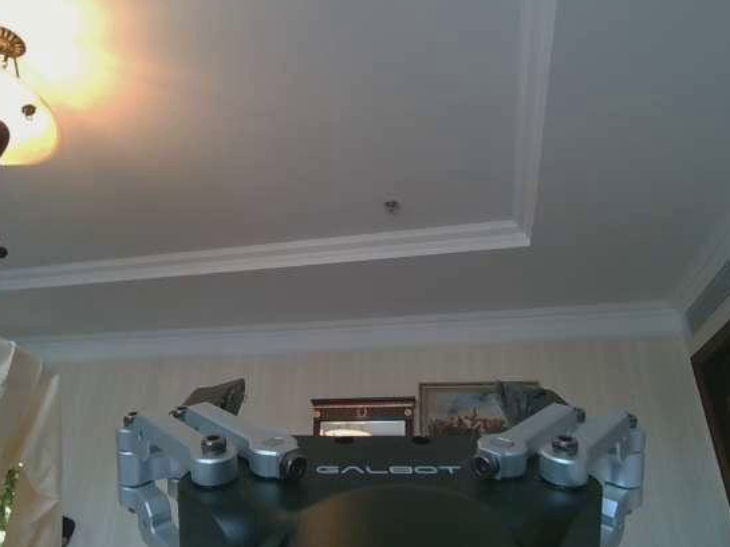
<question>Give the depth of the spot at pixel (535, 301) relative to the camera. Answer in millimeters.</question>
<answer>3672 millimeters</answer>
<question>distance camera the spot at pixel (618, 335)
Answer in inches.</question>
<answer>142.9 inches</answer>
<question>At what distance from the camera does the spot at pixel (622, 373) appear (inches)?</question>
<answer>138.2 inches</answer>
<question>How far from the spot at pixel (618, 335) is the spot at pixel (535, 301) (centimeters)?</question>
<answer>59.7 centimeters</answer>
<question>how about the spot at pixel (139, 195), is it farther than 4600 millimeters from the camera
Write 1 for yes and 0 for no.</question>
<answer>0</answer>
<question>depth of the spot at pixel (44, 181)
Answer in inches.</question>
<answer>108.6 inches</answer>
